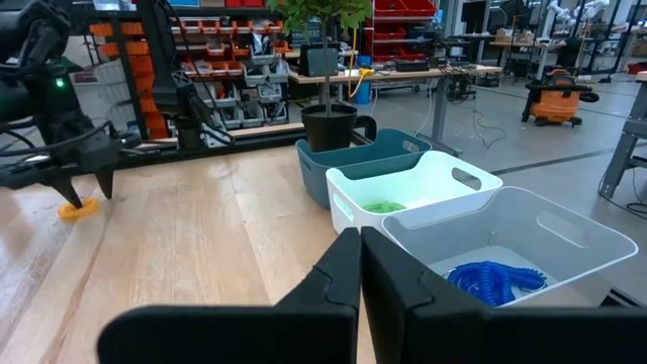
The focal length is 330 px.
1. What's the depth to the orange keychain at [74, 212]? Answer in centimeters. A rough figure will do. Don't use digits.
Fifty centimetres
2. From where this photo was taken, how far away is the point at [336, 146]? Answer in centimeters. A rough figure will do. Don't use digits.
Sixty-six centimetres
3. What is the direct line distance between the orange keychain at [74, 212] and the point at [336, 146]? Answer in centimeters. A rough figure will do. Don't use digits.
Forty-six centimetres
